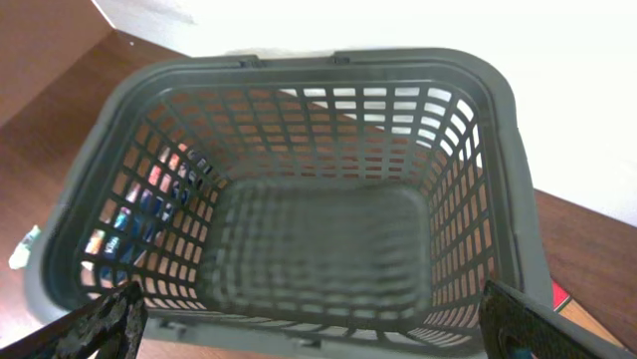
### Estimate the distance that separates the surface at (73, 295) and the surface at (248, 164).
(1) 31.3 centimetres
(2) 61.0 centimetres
(1) 31.3 centimetres

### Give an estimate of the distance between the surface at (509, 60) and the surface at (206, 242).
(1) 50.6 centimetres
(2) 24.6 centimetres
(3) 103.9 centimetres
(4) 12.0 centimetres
(1) 50.6 centimetres

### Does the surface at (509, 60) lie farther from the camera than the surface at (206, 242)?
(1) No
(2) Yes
(1) No

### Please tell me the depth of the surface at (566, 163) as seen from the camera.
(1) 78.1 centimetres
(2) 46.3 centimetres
(2) 46.3 centimetres

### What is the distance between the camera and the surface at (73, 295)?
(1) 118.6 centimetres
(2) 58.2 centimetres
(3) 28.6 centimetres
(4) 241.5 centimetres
(3) 28.6 centimetres

